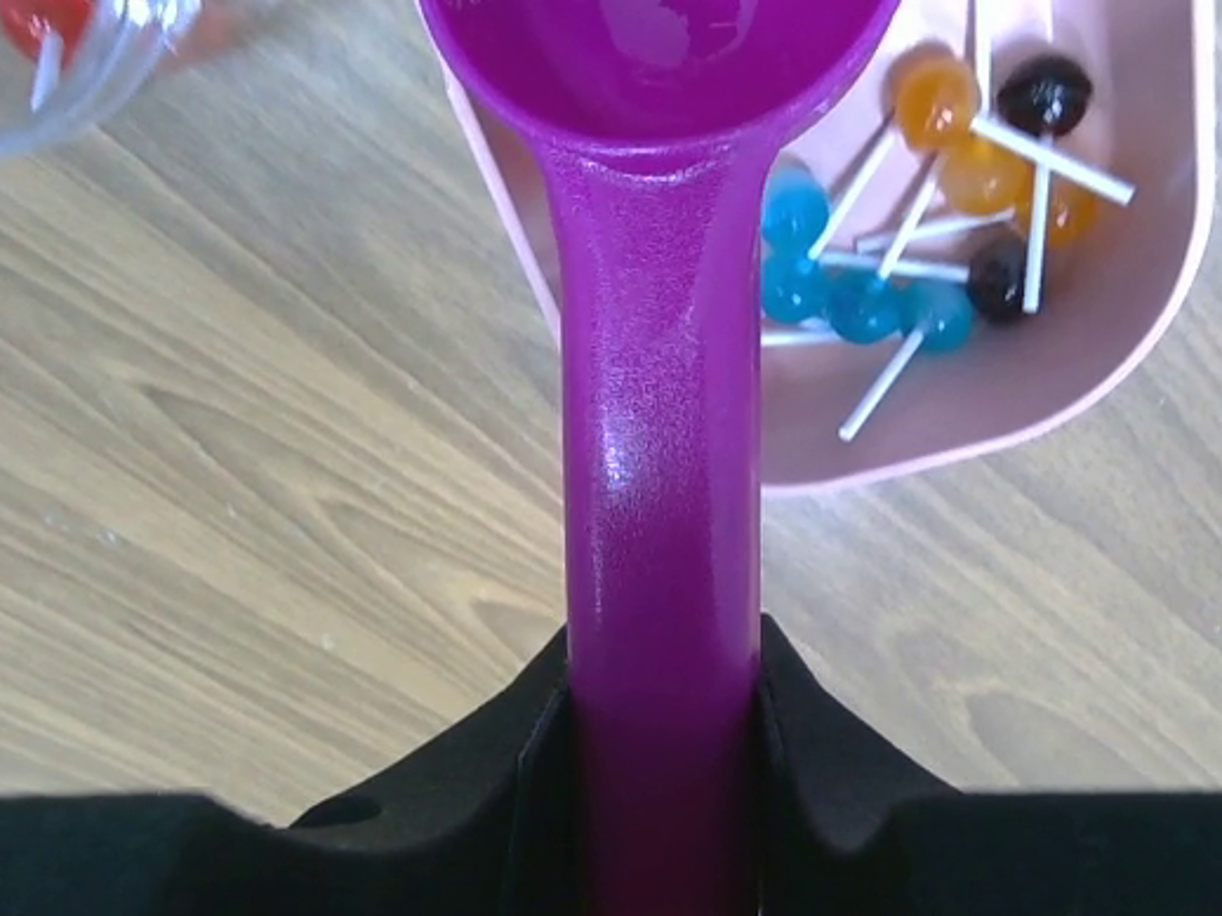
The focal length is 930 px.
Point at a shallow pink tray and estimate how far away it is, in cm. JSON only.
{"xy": [1124, 3], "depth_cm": 15.8}
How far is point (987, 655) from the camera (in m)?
0.251
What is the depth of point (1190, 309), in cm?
19.1
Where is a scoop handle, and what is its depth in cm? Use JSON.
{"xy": [653, 231], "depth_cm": 9.2}
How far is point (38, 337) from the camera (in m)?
0.197
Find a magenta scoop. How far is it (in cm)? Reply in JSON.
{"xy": [653, 67], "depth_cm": 10.1}
